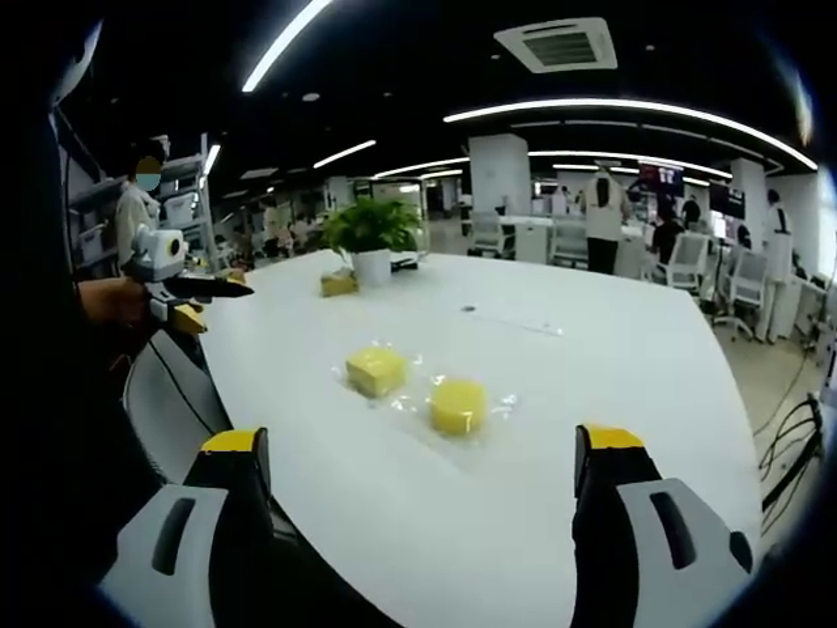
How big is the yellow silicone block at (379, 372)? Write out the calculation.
True size ≈ 9.5 cm
Opposite edges: (348, 372), (406, 372)
Size in pixels = 406 − 348 = 58 px
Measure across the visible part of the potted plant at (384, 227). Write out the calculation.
True size ≈ 28.4 cm
Opposite edges: (350, 254), (413, 206)
Size in pixels = √((413 − 350)² + (254 − 206)²) = 79 px
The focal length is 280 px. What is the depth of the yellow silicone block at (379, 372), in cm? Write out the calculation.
Depth = focal length × true size ÷ size in pixels = 280 × 9.5 ÷ 58 = 45.9 cm
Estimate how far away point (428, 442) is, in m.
0.32
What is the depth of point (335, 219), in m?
0.93
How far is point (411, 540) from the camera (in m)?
0.20
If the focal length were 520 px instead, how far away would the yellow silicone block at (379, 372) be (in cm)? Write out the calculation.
Depth = focal length × true size ÷ size in pixels = 520 × 9.5 ÷ 58 = 85.2 cm
